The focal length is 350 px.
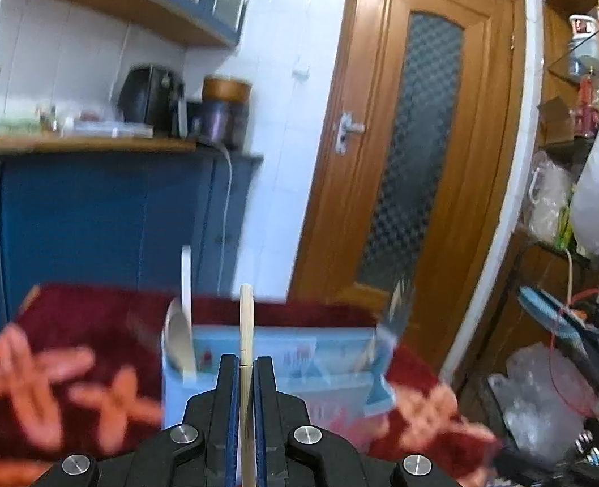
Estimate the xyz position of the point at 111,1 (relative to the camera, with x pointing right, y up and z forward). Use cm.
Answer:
(-61.4, 88.3, 88.7)

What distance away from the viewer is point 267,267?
172.4 cm

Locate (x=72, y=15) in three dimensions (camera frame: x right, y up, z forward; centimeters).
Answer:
(-76.8, 86.4, 86.5)

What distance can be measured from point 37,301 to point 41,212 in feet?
1.015

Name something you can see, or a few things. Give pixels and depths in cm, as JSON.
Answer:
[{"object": "pale spoon", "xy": [181, 344], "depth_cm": 21.8}, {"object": "thin pale wooden chopstick", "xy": [247, 334], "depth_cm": 12.0}, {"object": "metal fork", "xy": [398, 311], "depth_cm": 29.5}]

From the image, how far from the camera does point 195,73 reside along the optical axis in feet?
5.283

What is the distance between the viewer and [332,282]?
157.4 cm

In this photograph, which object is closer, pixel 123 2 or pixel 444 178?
pixel 123 2

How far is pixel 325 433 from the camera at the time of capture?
76mm

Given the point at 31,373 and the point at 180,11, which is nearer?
the point at 31,373

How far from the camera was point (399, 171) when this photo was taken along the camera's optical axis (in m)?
1.435

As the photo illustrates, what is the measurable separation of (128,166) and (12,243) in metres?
0.374

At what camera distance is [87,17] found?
933 millimetres

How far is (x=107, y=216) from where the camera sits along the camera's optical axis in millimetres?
784

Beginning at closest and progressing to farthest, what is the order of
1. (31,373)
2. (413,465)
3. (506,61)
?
(413,465), (31,373), (506,61)

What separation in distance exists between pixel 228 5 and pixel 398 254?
4.463 ft

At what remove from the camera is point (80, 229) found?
698mm

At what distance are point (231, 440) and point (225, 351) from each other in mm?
190
